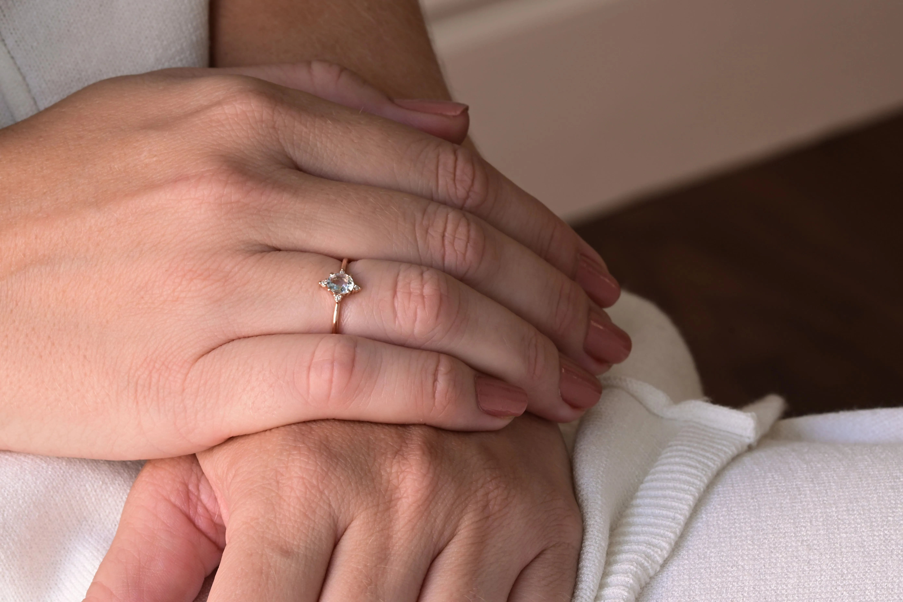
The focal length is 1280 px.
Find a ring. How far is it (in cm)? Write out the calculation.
Location: (339, 290)
Opposite edges: (333, 333), (343, 259)
Span in pixels = sqrt((343 - 333)^2 + (333 - 259)^2) = 75 px
Actual span ≈ 1.7 cm
Depth = focal length * actual span / span in pixels = 1280 * 1.7 / 75 = 29.0 cm
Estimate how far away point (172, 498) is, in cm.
29.3
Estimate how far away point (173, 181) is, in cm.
30.1
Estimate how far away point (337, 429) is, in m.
0.288
